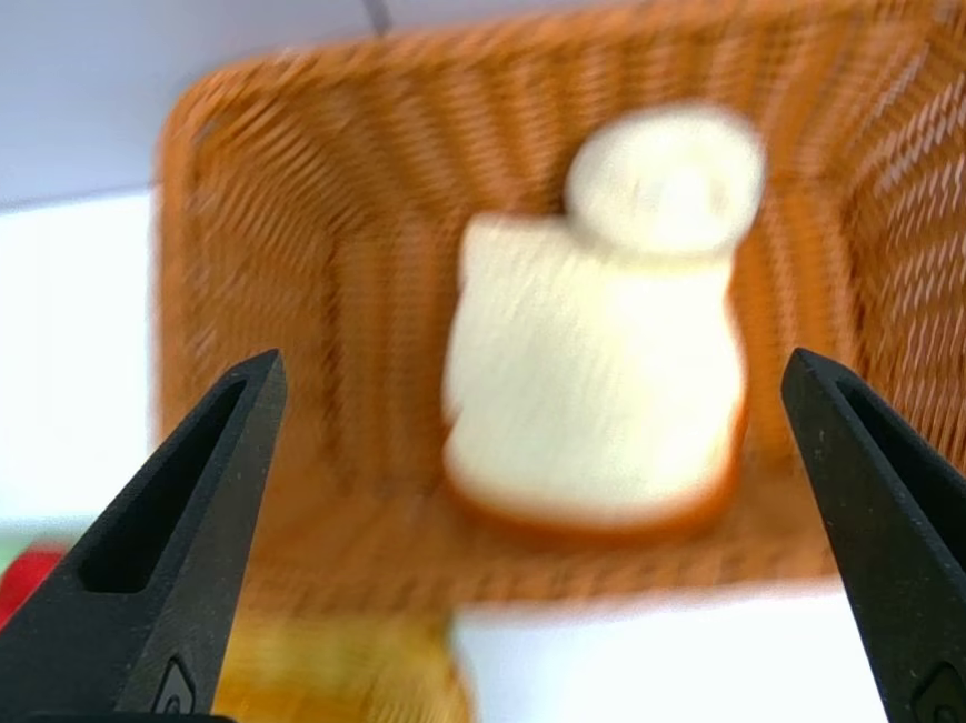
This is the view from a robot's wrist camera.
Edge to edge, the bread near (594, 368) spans 4 inches.
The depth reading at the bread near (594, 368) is 10 inches.
